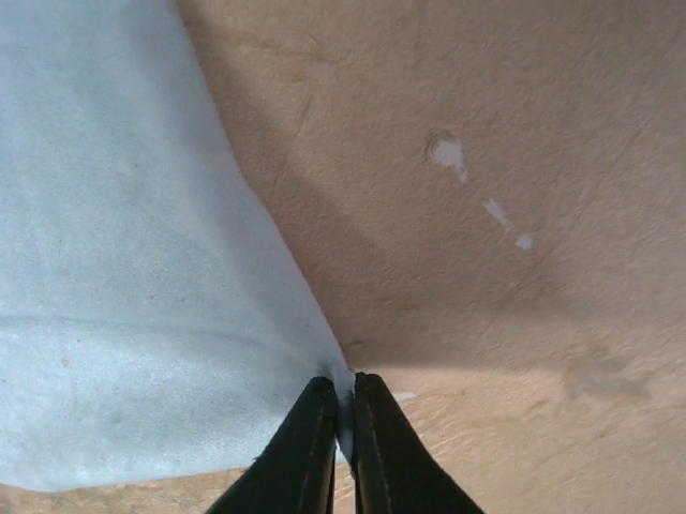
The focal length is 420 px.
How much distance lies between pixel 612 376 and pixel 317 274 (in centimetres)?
7.8

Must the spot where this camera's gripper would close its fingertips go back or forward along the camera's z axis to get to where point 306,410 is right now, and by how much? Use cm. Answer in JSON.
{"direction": "back", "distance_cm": 2.1}

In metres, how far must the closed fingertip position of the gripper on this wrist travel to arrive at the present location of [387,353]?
0.016

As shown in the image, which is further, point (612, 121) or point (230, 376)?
point (230, 376)

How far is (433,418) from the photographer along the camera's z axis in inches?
4.41

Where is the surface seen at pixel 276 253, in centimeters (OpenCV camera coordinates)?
(-1.5, 0.0, 9.2)

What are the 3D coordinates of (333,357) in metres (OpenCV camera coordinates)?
(-0.002, 0.025, 0.102)

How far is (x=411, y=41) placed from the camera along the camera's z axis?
0.075 metres

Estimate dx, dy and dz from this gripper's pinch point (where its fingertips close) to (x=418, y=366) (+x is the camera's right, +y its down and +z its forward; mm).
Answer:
(18, -5, 9)

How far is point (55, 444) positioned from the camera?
12.0cm

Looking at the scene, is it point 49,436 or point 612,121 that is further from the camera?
point 49,436

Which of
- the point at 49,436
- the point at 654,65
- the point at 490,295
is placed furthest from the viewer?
the point at 49,436

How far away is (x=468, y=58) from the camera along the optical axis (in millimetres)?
76

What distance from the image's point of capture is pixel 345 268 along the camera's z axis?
0.309 feet

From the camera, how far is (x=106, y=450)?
11.9 centimetres

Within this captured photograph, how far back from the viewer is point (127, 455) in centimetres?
12.0

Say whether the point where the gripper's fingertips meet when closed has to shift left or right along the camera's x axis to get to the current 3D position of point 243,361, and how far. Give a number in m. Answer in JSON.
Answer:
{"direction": "left", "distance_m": 0.025}

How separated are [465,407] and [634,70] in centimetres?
8.4

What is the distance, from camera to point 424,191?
8.6cm

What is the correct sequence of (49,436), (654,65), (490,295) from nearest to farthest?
(654,65), (490,295), (49,436)

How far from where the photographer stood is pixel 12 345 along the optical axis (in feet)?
0.348

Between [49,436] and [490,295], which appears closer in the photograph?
[490,295]

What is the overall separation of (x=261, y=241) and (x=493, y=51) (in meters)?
0.058

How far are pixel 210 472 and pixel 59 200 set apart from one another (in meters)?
0.085

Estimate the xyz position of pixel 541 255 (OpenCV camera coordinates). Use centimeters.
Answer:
(4.3, 0.0, 9.1)

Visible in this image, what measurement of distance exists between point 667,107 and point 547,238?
0.032 m

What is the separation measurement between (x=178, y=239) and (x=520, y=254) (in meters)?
0.075
